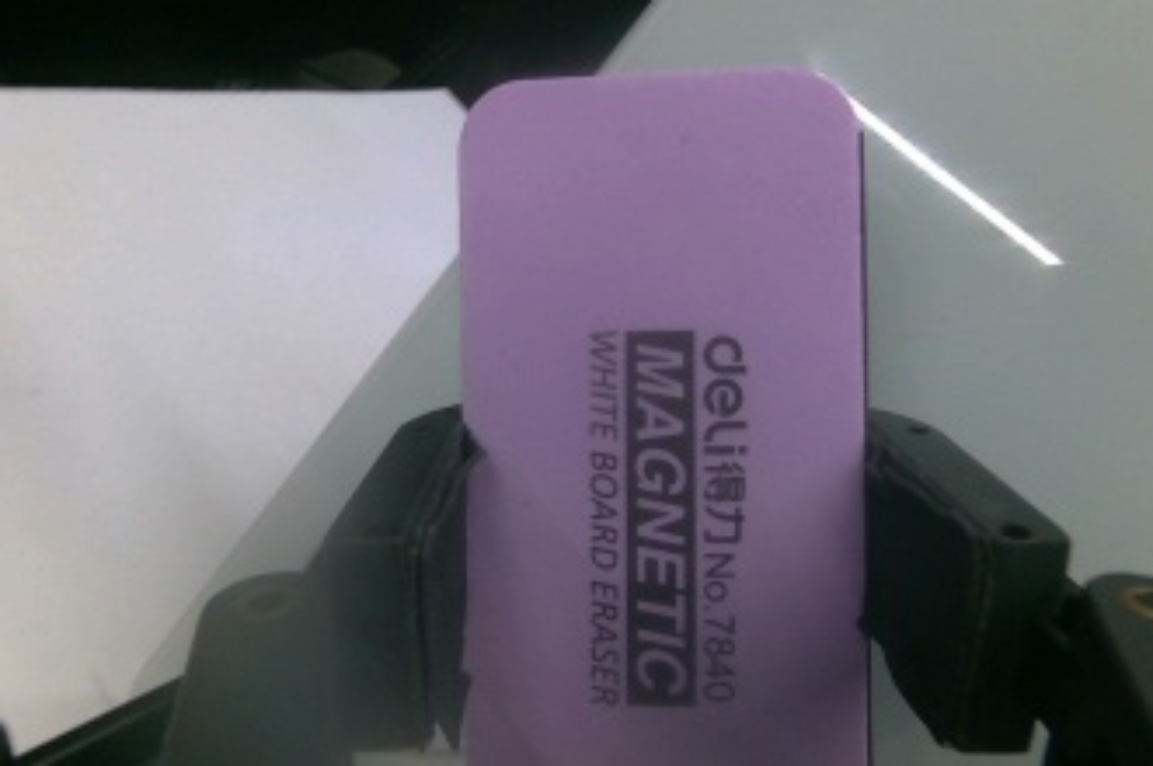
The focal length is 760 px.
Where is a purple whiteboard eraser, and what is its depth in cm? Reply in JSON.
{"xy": [667, 656], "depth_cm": 8.0}
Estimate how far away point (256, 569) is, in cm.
18.0
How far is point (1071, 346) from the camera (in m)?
0.122
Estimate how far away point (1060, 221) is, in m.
0.123
